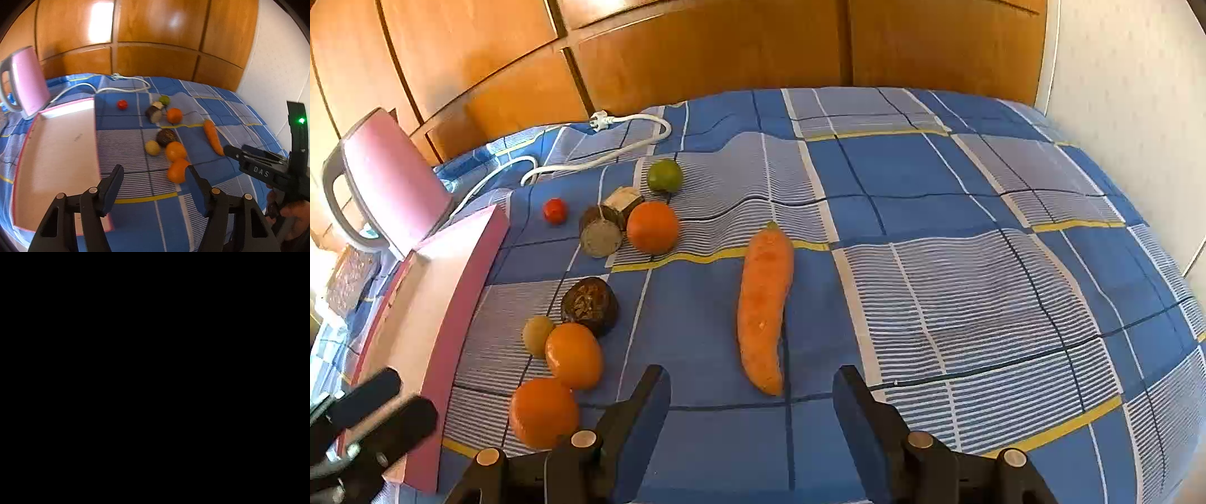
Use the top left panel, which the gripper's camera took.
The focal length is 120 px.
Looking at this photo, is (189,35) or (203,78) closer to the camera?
(189,35)

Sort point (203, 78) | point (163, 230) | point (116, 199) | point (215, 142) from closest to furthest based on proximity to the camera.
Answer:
1. point (163, 230)
2. point (116, 199)
3. point (215, 142)
4. point (203, 78)

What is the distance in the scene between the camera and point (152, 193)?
16.4cm

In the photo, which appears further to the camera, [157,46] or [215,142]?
[157,46]

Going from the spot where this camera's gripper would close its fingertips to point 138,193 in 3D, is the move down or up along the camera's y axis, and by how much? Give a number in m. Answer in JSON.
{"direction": "down", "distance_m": 0.052}

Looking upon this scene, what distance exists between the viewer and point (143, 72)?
474 millimetres

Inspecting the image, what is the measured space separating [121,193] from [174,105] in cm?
27.8

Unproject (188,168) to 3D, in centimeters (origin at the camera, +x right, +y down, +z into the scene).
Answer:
(3.1, 3.0, 10.3)

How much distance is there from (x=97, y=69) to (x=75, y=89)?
138mm

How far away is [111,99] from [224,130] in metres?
0.334

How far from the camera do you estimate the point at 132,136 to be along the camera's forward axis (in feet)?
0.808

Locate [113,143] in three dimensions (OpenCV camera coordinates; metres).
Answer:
(-0.079, 0.016, 0.225)

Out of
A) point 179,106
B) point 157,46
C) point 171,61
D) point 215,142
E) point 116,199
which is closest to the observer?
point 116,199

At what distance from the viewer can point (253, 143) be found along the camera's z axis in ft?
0.913

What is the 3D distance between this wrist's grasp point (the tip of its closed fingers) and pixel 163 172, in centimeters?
7.1

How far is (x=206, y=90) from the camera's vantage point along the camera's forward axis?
482mm

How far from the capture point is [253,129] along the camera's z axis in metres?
0.339

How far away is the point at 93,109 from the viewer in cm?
28.3

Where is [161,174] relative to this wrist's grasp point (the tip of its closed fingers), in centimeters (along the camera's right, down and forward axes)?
(1.2, 3.1, 5.9)

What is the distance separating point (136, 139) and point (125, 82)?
0.897 feet

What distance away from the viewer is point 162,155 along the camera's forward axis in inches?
8.61

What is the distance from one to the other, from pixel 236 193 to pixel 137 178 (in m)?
0.190

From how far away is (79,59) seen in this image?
0.349 meters

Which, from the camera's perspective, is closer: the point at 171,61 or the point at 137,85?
the point at 137,85

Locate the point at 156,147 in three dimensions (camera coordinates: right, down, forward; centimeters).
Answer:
(0.3, 2.3, 20.9)

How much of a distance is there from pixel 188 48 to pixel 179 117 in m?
0.390

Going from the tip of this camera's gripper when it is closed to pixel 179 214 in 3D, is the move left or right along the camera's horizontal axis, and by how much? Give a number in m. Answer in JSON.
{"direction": "right", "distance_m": 0.038}
